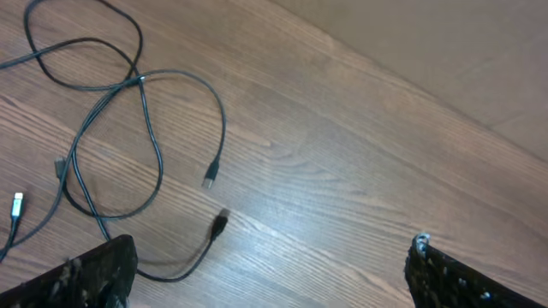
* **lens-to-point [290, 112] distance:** 48.1cm.
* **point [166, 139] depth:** 42.0cm.
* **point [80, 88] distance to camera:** 40.6cm.
